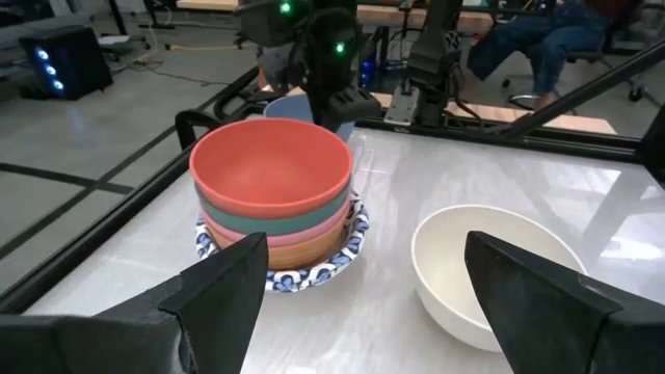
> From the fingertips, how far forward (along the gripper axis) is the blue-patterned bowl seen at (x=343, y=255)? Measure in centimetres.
19.9
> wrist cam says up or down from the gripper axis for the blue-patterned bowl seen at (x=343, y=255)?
down
